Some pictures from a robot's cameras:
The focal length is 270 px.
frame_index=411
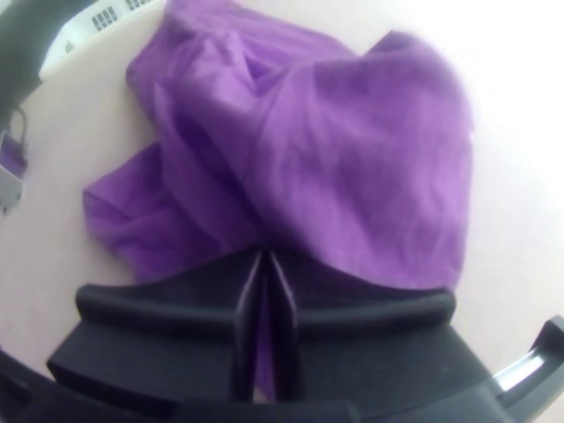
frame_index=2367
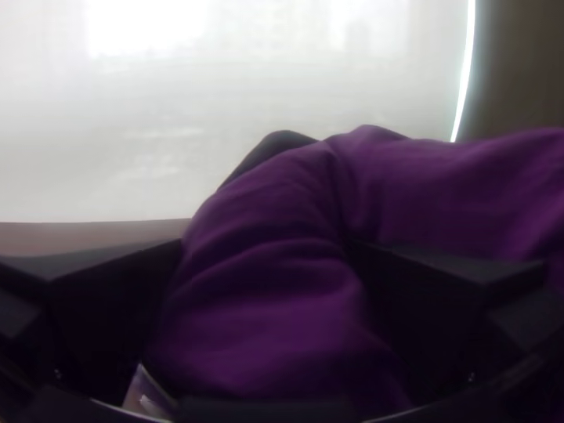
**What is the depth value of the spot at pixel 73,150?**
I'd estimate 14.5 inches.

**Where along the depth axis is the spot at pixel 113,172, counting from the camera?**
16.5 inches or so.

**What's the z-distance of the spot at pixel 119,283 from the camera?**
Close to 2.5 inches.

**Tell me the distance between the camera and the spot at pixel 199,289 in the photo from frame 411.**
I'd estimate 2.1 inches.

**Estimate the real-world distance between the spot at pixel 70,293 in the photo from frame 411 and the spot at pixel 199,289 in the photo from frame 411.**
~8.0 inches

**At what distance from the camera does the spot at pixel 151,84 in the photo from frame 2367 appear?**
Roughly 14.0 inches.

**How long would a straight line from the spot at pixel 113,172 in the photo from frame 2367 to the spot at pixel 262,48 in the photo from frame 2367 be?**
Roughly 13.4 inches in a straight line.

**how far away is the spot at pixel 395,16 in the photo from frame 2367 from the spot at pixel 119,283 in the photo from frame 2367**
Around 21.5 inches, point to point.

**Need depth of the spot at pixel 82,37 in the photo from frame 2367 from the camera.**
10.7 inches, roughly.

